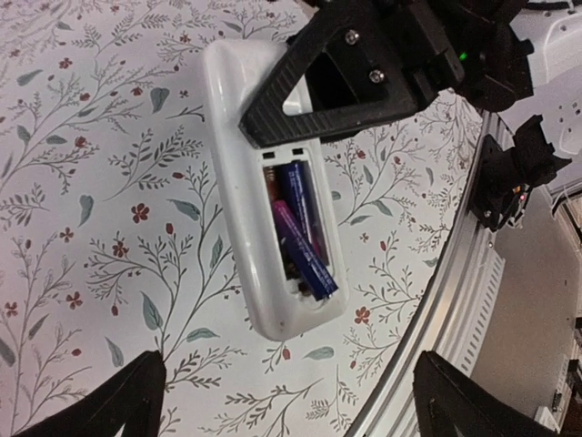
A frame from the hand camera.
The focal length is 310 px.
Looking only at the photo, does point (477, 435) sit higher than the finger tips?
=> No.
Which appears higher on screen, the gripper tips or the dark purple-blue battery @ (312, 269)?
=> The dark purple-blue battery @ (312, 269).
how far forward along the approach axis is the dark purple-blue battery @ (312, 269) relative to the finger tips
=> Around 3.7 centimetres.
